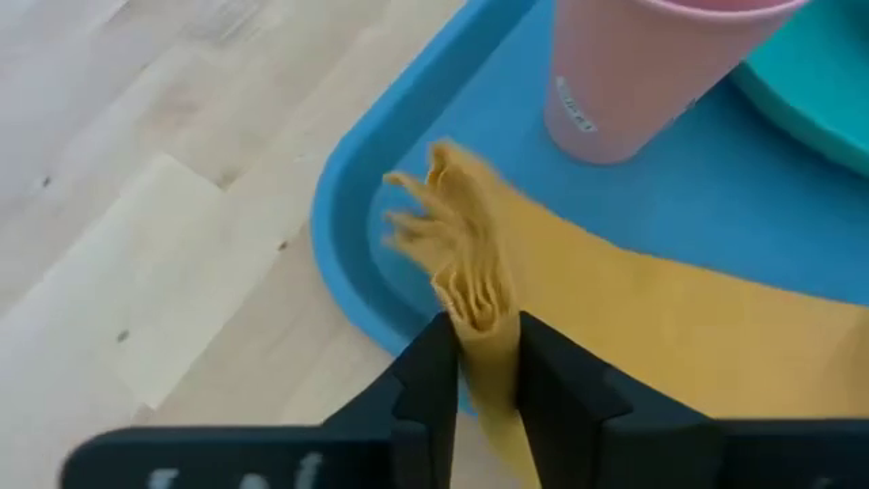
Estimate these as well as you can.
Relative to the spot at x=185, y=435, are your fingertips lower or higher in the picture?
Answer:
Higher
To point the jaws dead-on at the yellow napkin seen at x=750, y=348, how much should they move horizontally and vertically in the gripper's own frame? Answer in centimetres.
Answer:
12.2 cm right, 4.8 cm down
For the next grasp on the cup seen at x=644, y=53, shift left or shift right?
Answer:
Right
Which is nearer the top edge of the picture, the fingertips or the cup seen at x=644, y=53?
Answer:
The cup seen at x=644, y=53
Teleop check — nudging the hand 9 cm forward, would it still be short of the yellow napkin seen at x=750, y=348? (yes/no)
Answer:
No
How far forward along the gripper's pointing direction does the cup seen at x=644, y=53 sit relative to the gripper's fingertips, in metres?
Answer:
Around 0.055 m
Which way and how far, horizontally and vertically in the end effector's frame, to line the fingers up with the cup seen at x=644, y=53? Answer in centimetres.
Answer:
5.5 cm right, 6.6 cm up
